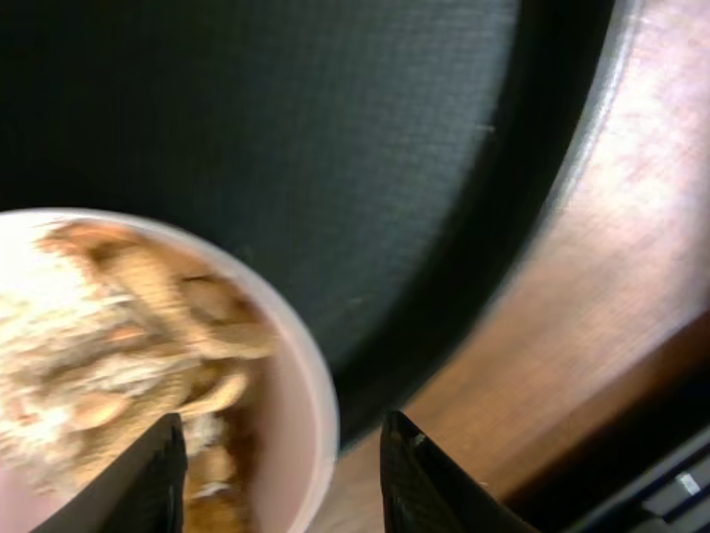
### If I want the jaws centered on the black tray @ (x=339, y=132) vertically in the wrist view, how far up or down do I go in centimetres?
up: 4.6

### How much left-right adjustment before the fingers are lined up with the black tray in centimetres?
right: 1.6

### How far in the gripper's pointing direction does the black tray lie beyond the fingertips in centimetres?
7.2

